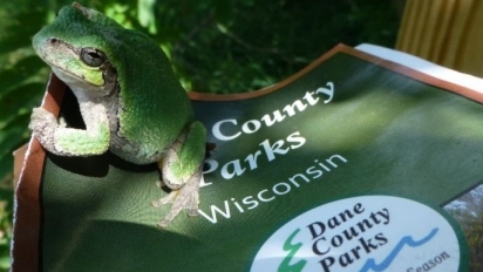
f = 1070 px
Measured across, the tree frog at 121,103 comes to 2.4 cm.
